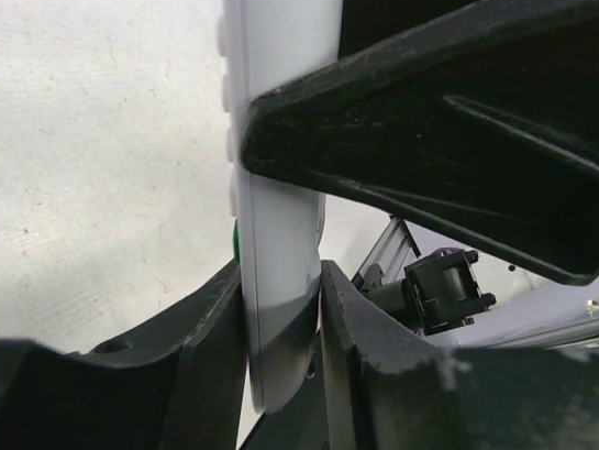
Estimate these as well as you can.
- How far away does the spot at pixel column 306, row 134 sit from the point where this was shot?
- 7.8 cm
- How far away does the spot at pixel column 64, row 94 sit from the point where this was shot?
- 29.6 cm
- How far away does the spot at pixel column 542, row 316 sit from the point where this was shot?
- 74.5 cm
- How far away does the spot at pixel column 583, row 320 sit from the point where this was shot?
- 70.5 cm
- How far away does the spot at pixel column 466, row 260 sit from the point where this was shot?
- 44.5 cm
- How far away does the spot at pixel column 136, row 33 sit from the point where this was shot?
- 38.6 cm
